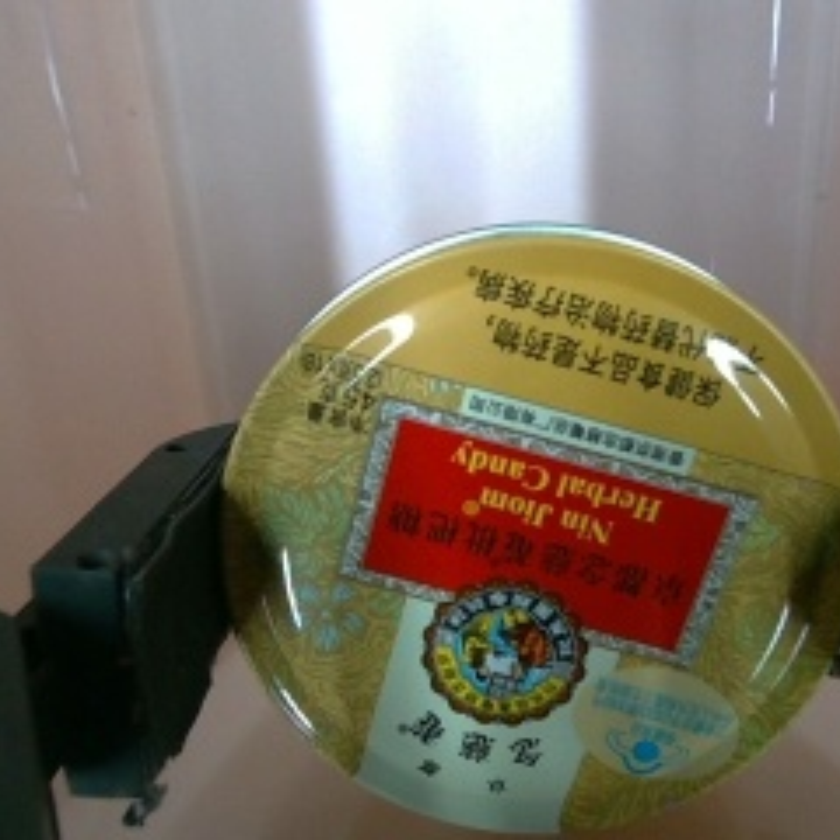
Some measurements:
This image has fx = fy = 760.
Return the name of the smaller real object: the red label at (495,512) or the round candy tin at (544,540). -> red label
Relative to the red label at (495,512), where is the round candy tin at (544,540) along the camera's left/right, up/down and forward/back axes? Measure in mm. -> right: 5, then down: 3, then forward: 0
